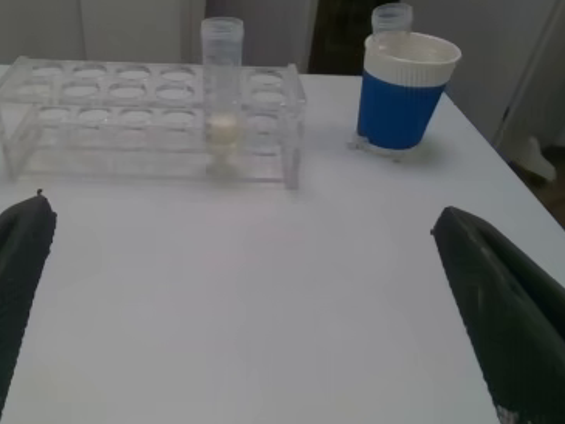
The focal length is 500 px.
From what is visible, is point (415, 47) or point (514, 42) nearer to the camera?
point (415, 47)

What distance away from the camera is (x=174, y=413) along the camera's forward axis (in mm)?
244

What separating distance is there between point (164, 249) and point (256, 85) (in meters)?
0.162

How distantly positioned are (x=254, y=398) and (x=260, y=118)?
22.3 centimetres

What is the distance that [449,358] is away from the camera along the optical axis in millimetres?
300

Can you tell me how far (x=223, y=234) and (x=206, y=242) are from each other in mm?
15

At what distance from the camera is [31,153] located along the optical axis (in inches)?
15.85

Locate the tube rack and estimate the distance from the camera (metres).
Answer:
[147,119], 0.380 metres

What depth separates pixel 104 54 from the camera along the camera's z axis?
1273mm

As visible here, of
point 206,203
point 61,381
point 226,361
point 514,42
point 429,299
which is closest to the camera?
point 61,381

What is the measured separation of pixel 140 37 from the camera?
1150mm

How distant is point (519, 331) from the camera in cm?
9.5

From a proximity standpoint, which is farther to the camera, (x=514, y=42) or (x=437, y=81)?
(x=514, y=42)

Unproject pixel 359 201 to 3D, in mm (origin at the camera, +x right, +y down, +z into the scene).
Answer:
(59, -7, 414)

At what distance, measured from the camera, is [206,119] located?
38.8cm

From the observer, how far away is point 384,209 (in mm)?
410

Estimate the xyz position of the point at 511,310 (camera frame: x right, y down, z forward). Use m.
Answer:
(0.041, 0.018, 0.097)

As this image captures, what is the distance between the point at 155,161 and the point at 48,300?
163 mm
